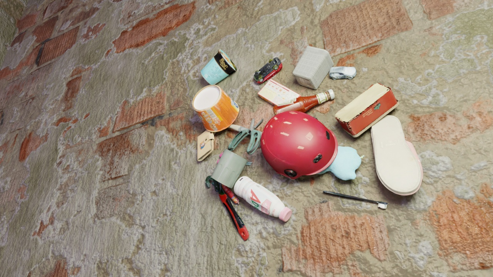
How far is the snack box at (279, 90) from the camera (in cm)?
126.8
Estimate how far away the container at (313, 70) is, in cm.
122.3
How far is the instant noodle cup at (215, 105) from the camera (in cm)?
127.8
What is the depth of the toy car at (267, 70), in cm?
133.4
